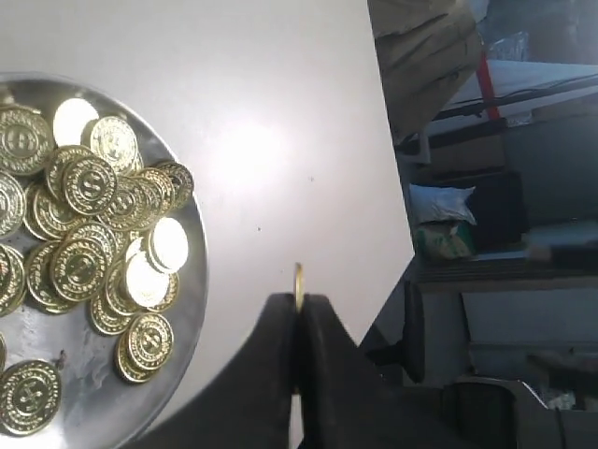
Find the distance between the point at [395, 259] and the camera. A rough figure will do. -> I'd say 79 cm.
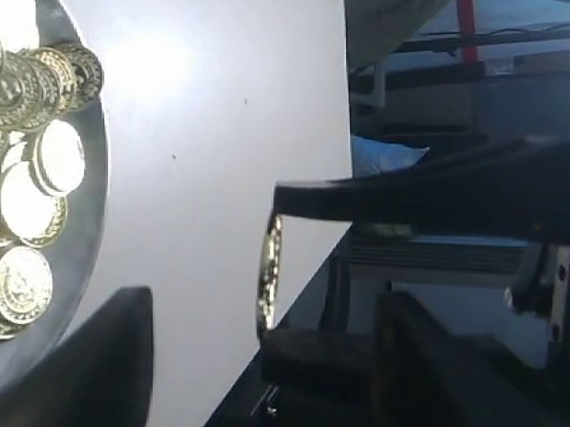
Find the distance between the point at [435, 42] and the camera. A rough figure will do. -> I'd say 207 cm.
